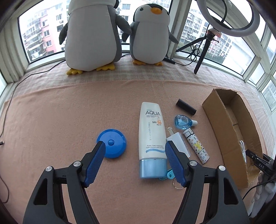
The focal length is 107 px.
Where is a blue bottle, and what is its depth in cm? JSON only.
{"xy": [183, 121], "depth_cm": 19.6}
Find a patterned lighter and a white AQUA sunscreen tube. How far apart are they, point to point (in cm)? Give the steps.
Patterned lighter: pixel (196, 146), depth ≈ 17.6 cm
White AQUA sunscreen tube: pixel (152, 136), depth ≈ 16.1 cm
Offset in the image plane ≈ 9.7 cm
Depth offset = 17.6 − 16.1 = 1.5 cm
Total distance = √(offset in the image plane² + depth offset²) = √(9.7² + 1.5²) = 9.8 cm
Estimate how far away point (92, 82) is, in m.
0.245
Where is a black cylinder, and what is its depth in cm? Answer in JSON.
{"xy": [186, 107], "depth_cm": 22.4}
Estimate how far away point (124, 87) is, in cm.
24.7
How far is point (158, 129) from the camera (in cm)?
16.9
